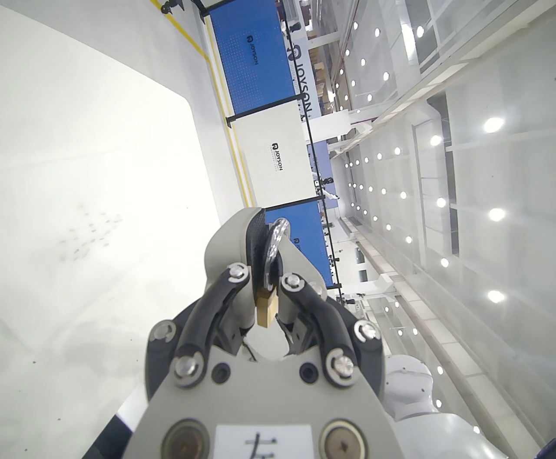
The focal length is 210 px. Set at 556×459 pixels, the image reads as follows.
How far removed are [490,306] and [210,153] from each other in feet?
27.987

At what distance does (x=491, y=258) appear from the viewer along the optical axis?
5430 millimetres

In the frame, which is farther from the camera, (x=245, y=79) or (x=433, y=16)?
(x=433, y=16)

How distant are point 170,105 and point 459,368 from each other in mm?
9355

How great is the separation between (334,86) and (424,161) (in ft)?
16.644

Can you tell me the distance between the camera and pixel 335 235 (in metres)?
9.862

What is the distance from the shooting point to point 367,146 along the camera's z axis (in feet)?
32.003

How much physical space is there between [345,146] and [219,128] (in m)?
8.697

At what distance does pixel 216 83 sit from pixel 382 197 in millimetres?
9023

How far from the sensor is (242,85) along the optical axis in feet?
9.269

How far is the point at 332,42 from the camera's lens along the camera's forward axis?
833.7 centimetres

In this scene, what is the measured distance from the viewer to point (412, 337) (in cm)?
740.3

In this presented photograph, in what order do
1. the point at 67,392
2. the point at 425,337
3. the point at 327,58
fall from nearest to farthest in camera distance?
the point at 67,392, the point at 425,337, the point at 327,58

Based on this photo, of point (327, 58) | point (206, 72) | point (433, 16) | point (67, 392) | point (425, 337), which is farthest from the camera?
point (327, 58)

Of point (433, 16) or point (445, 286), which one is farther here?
point (445, 286)

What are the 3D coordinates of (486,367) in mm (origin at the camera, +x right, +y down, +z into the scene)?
(6657, 4226, 5648)

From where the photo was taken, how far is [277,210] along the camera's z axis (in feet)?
10.660

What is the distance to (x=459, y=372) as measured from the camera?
578.9cm

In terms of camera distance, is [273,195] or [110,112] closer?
[110,112]

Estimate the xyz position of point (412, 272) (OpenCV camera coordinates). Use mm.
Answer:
(5988, 1802, 8543)

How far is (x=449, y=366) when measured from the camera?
6144 millimetres

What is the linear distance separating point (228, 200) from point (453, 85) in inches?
285.67

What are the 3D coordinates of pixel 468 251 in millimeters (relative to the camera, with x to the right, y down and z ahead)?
(6179, 681, 6095)
